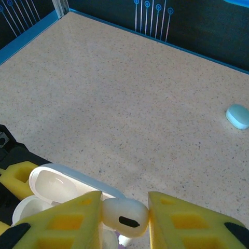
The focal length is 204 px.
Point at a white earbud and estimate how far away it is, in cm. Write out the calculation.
Location: (123, 215)
Edge pixels: (125, 198), (125, 236)
Span in the image = 236 - 198 = 38 px
Physical span ~ 1.6 cm
Distance = focal length * physical span / span in the image = 204 * 1.6 / 38 = 8.6 cm
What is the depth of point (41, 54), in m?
0.626
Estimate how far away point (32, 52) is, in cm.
63.2
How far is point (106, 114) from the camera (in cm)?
49.4
